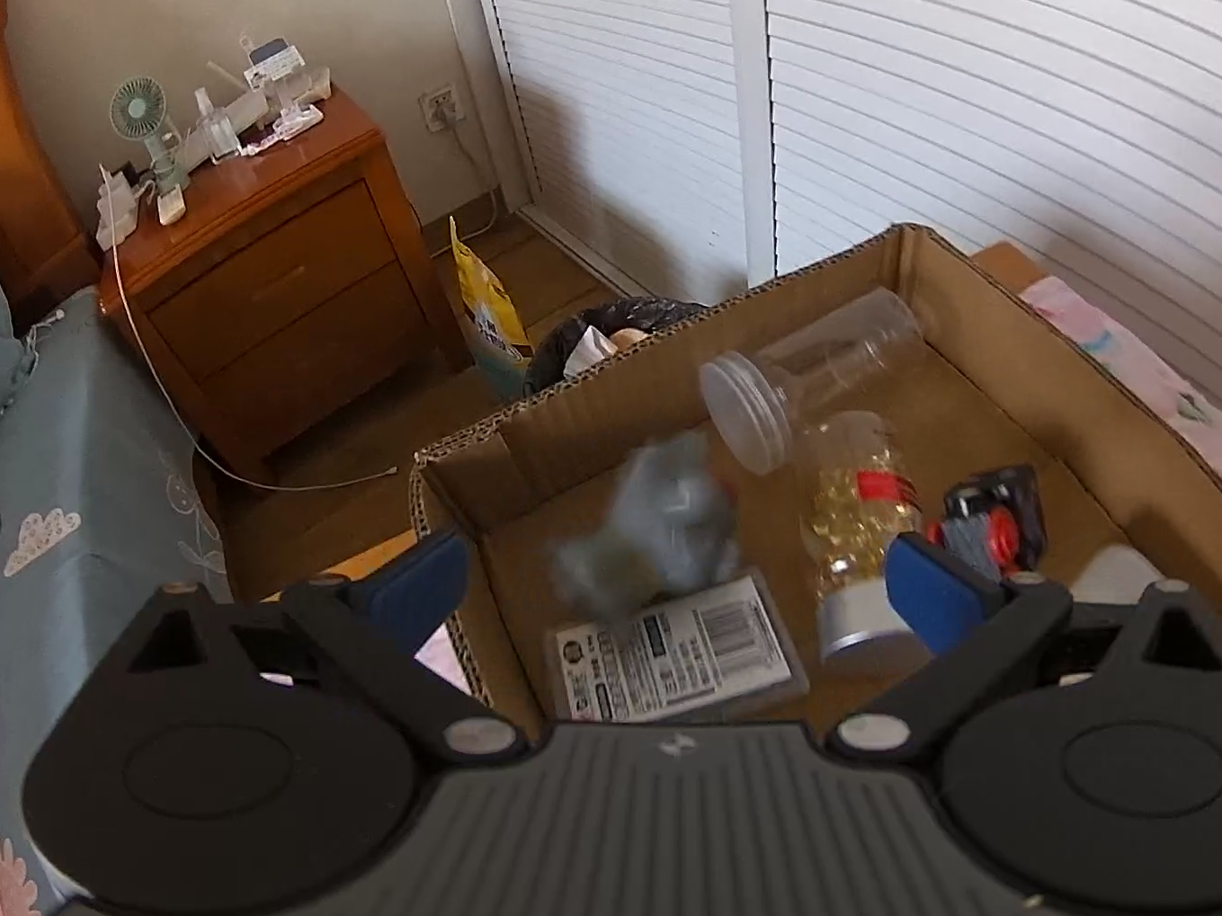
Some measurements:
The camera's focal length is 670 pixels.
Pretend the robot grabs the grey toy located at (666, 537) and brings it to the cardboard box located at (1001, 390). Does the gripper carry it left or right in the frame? right
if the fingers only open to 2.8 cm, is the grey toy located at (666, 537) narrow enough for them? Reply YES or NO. NO
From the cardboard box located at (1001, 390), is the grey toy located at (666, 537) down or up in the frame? down
